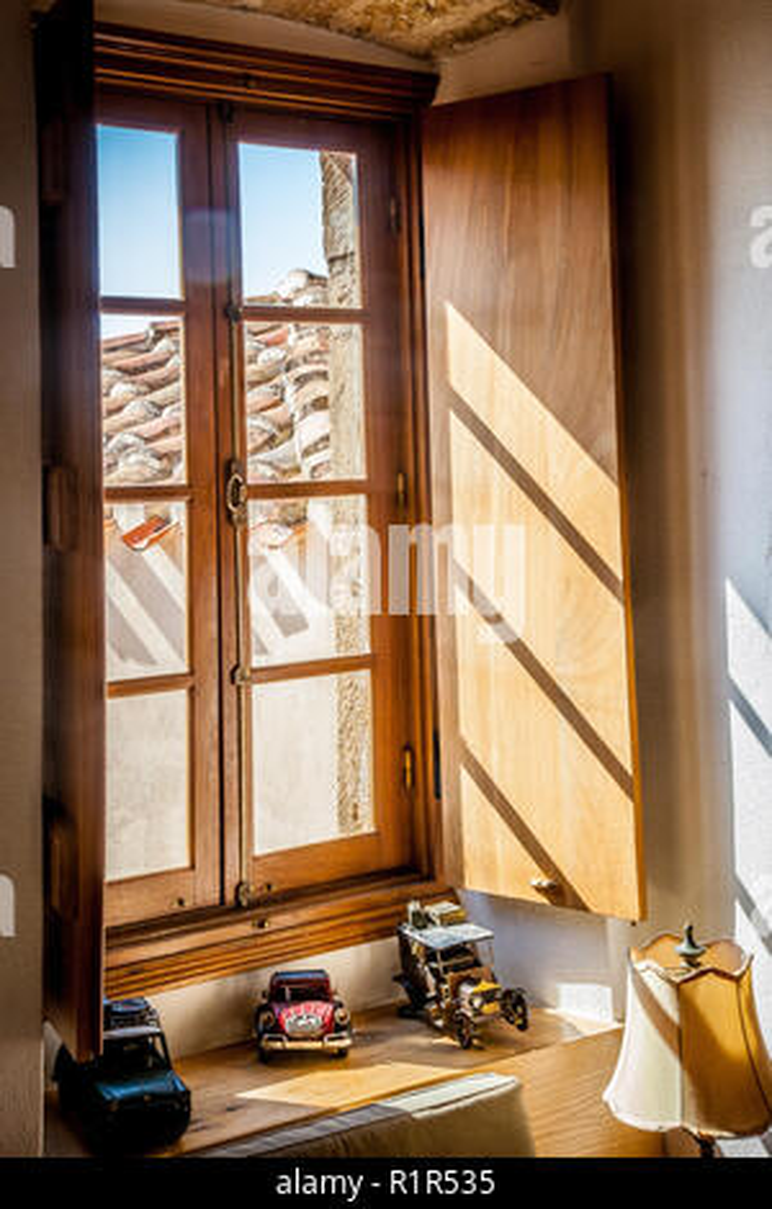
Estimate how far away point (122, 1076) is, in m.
2.082
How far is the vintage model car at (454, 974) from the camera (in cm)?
243.9
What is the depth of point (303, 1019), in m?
2.314
